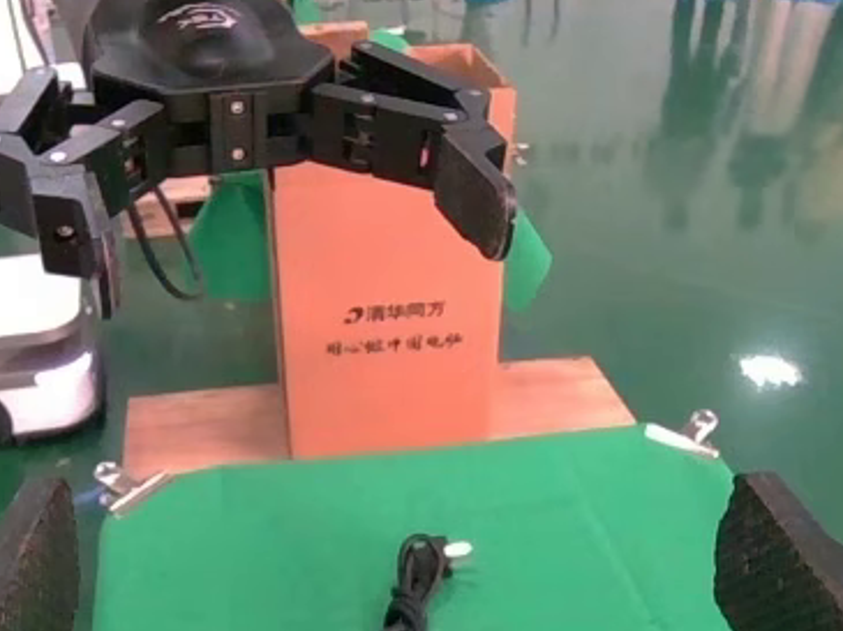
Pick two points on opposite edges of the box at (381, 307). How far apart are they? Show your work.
Real size: about 38.4 cm
Opposite edges: (279, 312), (500, 303)
Size in pixels = sqrt((500 - 279)^2 + (312 - 303)^2) = 221 px
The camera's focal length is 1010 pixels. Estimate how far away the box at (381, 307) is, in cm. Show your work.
Distance from the camera = focal length * real size / size in pixels = 1010 * 38.4 / 221 = 175.5 cm
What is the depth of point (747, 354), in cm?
225.8
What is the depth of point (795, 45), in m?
4.213
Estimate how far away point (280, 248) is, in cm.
164.0
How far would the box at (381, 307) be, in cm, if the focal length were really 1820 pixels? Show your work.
Distance from the camera = focal length * real size / size in pixels = 1820 * 38.4 / 221 = 316.2 cm
